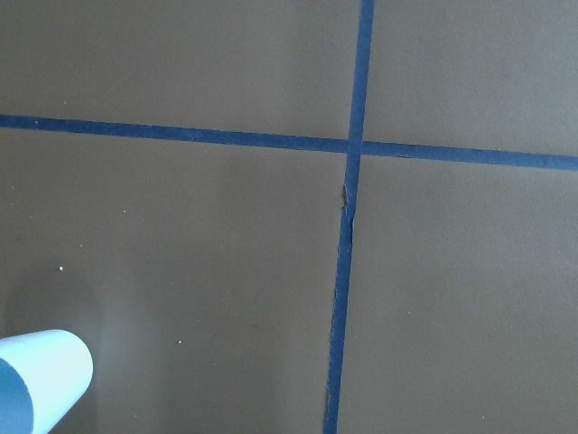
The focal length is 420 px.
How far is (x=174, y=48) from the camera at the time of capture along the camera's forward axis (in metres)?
0.32

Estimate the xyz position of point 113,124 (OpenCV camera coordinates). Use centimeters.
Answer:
(-13.5, -7.0, 31.9)

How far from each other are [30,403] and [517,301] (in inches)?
12.61

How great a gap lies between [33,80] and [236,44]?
160 mm

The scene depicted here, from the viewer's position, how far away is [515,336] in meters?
0.30

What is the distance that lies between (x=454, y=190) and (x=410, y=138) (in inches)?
1.95

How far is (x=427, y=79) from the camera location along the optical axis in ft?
1.01

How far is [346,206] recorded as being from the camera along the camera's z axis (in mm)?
309

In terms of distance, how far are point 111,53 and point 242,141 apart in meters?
0.12

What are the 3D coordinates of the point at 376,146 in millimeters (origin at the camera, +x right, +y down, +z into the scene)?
(63, -51, 308)

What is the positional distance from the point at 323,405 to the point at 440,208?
16.8 centimetres

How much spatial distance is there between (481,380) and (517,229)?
0.369ft

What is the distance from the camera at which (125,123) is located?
0.32 metres

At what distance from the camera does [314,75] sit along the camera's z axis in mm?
311

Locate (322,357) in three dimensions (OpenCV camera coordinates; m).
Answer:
(0.024, 0.105, 0.308)

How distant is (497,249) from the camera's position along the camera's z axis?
0.30m

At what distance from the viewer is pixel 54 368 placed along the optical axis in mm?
264

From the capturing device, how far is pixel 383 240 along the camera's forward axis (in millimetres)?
307
